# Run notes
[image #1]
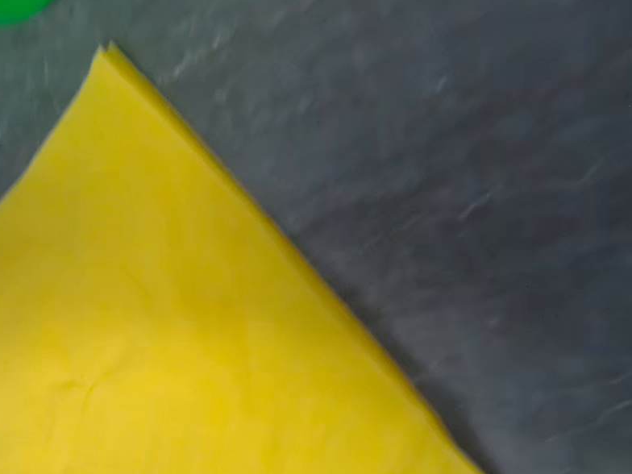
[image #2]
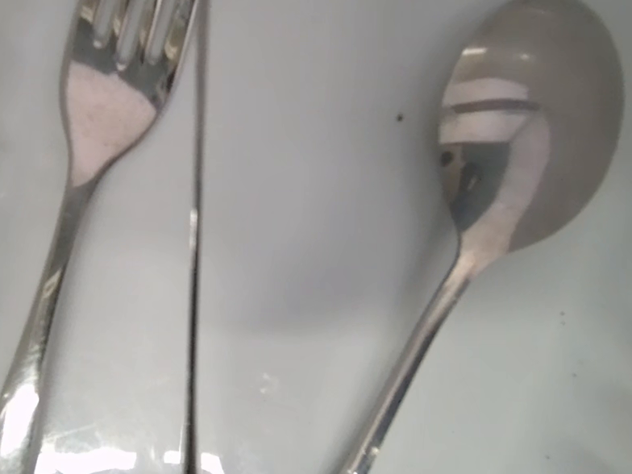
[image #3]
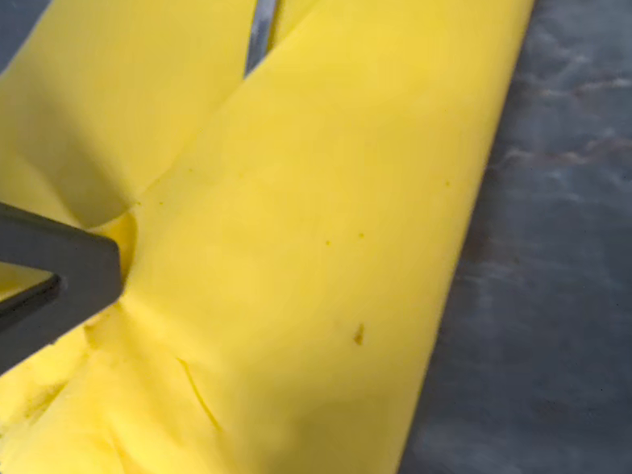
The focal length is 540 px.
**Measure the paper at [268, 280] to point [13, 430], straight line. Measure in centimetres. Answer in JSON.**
{"result_cm": 9.3}

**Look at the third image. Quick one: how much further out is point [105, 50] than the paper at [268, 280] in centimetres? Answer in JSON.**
{"result_cm": 2.3}

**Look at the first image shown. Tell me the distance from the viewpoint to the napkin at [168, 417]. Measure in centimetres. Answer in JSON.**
{"result_cm": 17.9}

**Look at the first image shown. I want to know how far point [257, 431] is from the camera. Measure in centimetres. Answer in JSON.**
{"result_cm": 17.3}

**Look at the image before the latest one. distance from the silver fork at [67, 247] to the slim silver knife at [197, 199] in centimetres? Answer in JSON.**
{"result_cm": 3.0}

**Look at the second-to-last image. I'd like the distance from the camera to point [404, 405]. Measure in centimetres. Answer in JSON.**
{"result_cm": 13.5}

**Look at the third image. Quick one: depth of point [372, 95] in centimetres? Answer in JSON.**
{"result_cm": 10.8}

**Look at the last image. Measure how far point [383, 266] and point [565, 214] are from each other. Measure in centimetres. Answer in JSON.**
{"result_cm": 3.0}

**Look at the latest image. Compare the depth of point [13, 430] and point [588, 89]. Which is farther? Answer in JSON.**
{"result": "point [13, 430]"}

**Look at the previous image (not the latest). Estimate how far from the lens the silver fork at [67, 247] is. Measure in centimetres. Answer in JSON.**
{"result_cm": 10.9}

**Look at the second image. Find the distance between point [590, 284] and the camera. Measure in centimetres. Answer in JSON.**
{"result_cm": 13.5}

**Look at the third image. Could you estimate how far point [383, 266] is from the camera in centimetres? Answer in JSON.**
{"result_cm": 10.9}

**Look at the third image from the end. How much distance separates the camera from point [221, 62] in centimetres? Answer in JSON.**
{"result_cm": 18.2}

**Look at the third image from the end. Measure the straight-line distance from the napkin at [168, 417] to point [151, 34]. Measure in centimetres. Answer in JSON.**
{"result_cm": 12.7}

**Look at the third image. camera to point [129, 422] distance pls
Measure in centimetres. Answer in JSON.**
{"result_cm": 12.5}

